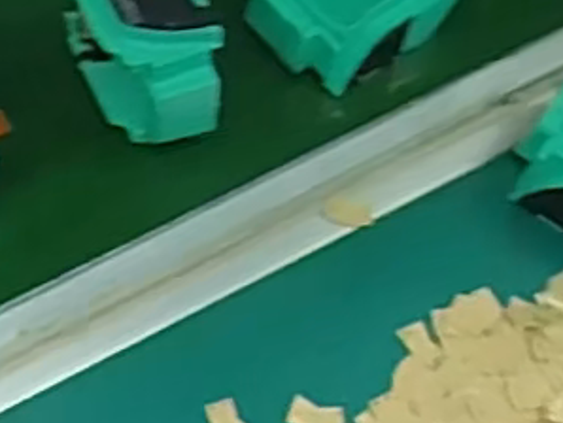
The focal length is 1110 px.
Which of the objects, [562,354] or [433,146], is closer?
[562,354]

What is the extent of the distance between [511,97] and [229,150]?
0.409 feet

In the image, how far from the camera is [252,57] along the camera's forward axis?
0.486m

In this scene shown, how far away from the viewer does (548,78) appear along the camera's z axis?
495mm

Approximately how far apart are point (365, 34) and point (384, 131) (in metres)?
0.042

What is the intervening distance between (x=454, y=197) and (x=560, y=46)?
0.088 meters

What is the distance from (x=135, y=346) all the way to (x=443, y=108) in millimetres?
168

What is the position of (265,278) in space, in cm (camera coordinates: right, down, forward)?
(-0.6, 2.6, 43.9)

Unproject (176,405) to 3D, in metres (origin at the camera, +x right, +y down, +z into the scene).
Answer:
(-0.040, 0.074, 0.418)

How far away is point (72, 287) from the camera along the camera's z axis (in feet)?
1.422

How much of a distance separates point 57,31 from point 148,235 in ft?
0.349

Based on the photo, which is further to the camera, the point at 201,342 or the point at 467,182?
the point at 467,182

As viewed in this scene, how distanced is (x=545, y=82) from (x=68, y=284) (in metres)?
0.222

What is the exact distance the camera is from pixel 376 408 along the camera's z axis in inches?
16.78

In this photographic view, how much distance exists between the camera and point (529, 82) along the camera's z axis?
0.495 m

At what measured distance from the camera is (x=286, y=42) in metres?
0.483

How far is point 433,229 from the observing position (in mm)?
459

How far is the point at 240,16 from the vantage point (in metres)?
0.487

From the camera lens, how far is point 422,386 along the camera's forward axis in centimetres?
42.9

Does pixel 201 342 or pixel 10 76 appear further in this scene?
pixel 10 76

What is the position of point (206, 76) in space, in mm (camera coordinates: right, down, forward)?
(-28, -51, 423)
